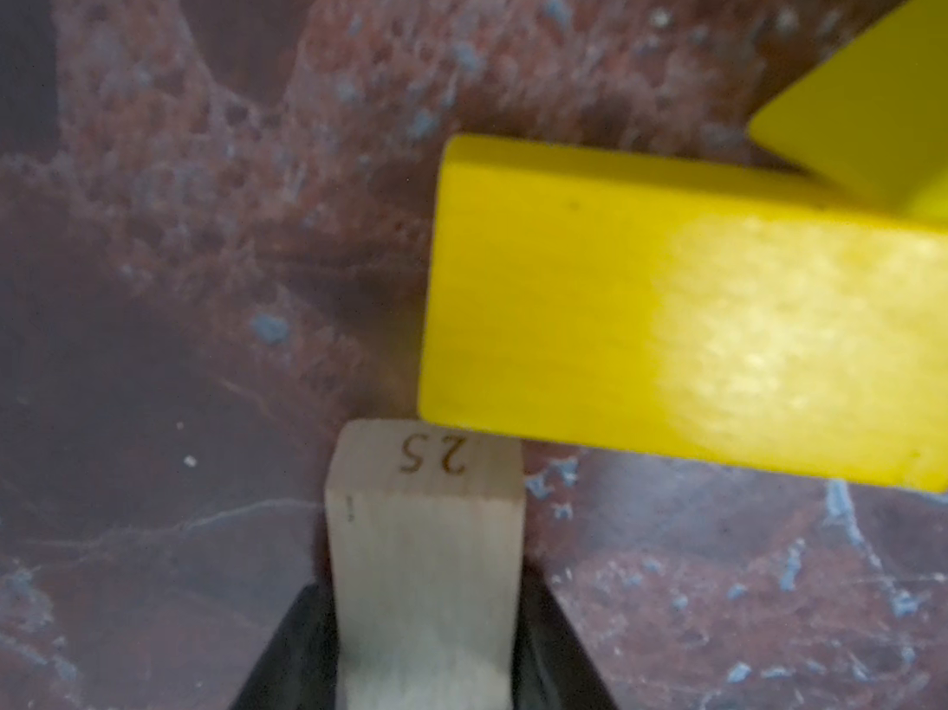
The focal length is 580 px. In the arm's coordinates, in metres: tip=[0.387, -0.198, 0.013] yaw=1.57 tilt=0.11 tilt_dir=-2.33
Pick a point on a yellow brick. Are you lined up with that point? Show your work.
Yellow brick: at (720, 319)
Where the gripper would land: (426, 614)
Offset right in the picture ≈ 0.031 m
Offset up in the picture ≈ 0.057 m
Picture right, in the arm's axes = (cos(yaw), sin(yaw)) = (cos(1.57), sin(1.57)) = (0.001, 1.000)
Picture up, in the arm's axes = (-sin(yaw), cos(yaw)) = (-1.000, 0.001)
Move = offset right × picture right + offset up × picture up = 0.031 × (0.001, 1.000) + 0.057 × (-1.000, 0.001) = (-0.057, 0.031) m
Target = tip + move = (0.387, -0.198) + (-0.057, 0.031) = (0.330, -0.167) m
Distance to move = √((-0.057)² + 0.031²) = 0.065 m
Lined up (within 0.02 m)? 0.065 ≥ 0.02, so no
